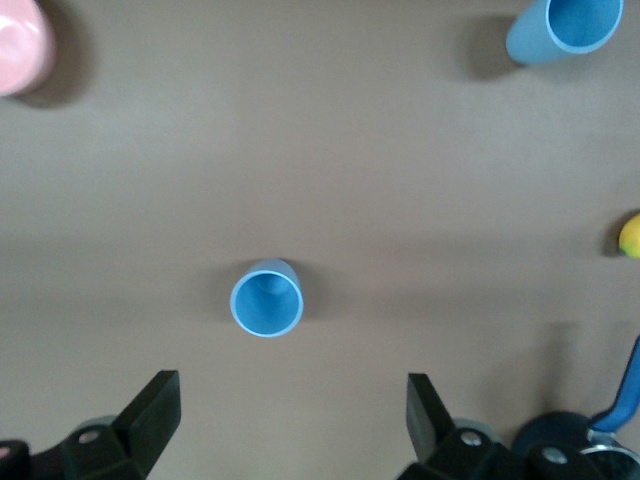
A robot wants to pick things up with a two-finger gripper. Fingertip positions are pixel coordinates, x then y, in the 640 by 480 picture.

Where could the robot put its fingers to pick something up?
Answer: [[231, 286], [306, 305]]

